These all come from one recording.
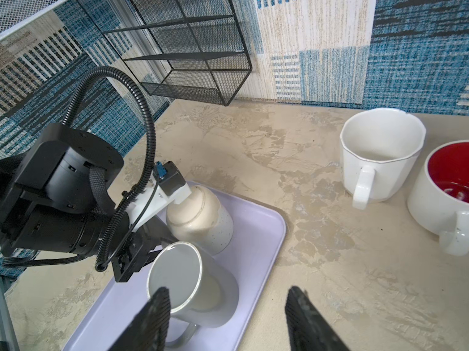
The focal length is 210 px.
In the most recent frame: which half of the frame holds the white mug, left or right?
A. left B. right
B.
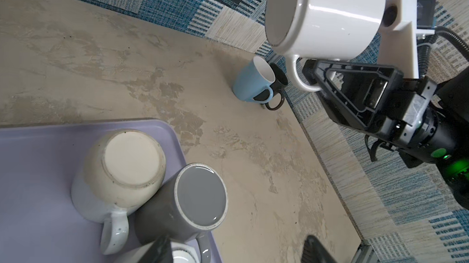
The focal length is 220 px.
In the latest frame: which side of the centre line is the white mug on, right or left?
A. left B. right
A.
